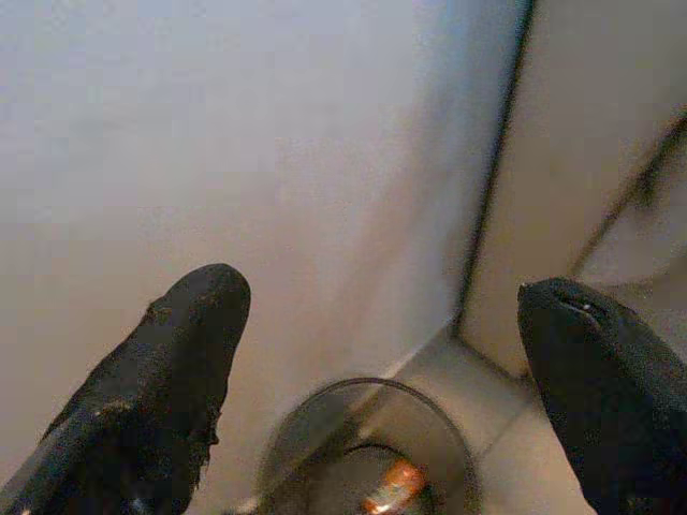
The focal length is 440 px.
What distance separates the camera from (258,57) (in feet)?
0.837

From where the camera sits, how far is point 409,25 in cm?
32.0

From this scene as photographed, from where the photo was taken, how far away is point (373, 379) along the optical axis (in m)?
0.656

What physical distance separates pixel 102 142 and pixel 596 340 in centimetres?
24.0

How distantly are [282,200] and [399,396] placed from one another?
0.418 m

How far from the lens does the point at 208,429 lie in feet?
0.257

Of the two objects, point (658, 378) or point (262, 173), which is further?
point (262, 173)

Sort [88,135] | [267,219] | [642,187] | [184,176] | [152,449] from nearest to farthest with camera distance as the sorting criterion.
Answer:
[152,449] → [88,135] → [184,176] → [267,219] → [642,187]

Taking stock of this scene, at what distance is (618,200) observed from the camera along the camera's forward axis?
432 mm

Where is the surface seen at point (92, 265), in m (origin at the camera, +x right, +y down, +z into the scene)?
(-0.157, 0.005, 0.265)

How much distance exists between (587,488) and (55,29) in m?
0.244

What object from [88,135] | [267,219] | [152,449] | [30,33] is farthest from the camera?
[267,219]

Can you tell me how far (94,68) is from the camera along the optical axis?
20.2 centimetres

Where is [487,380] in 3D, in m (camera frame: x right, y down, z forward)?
(0.277, 0.241, 0.849)

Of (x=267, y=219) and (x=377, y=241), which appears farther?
(x=377, y=241)

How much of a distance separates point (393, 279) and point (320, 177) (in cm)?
24.1

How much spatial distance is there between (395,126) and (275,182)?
4.96 inches

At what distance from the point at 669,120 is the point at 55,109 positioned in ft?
1.458

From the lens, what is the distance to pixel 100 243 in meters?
0.259

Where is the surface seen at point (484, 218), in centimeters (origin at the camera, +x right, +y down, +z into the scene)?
(19.4, -5.6, 61.0)

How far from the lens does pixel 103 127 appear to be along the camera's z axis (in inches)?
8.69

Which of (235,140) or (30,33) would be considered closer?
(30,33)

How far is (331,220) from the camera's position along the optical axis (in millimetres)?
405
